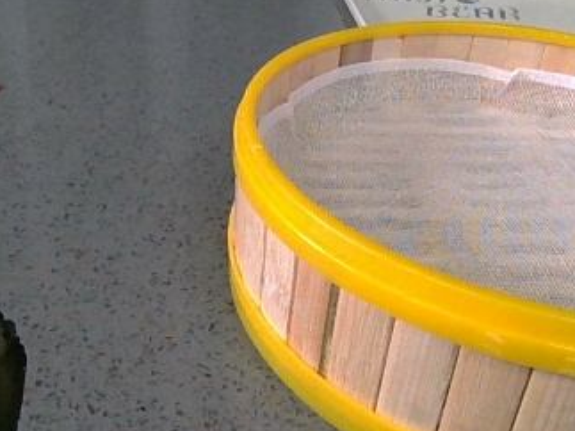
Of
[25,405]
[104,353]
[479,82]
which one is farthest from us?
[479,82]

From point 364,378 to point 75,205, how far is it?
16.6cm

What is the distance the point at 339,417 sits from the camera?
21.6cm

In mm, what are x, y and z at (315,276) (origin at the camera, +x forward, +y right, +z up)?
(202, 8, -17)

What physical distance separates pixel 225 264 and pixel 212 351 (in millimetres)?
49

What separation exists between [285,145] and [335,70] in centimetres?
5.5

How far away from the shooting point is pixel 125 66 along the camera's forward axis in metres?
0.449

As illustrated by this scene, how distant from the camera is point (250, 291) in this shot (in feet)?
0.793

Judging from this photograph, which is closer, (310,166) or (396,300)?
(396,300)

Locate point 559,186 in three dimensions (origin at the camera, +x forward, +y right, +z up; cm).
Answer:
(30.2, 11.3, 1.2)

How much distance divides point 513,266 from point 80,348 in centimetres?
15.3

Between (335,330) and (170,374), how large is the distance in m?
0.063

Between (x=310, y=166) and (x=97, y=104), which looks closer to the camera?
(x=310, y=166)

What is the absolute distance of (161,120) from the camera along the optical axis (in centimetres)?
38.9

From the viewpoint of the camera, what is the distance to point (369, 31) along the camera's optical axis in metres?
0.332

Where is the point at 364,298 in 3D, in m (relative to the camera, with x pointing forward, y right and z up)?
(0.191, 0.020, -0.022)

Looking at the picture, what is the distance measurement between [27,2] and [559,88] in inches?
16.08

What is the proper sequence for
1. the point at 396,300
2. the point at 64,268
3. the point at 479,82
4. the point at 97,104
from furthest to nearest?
1. the point at 97,104
2. the point at 479,82
3. the point at 64,268
4. the point at 396,300

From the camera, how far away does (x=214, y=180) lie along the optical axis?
33.8 cm

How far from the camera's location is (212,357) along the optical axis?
243 millimetres

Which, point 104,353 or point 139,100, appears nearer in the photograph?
point 104,353

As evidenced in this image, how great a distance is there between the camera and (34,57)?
1.481 ft

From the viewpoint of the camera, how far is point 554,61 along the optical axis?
1.144 feet
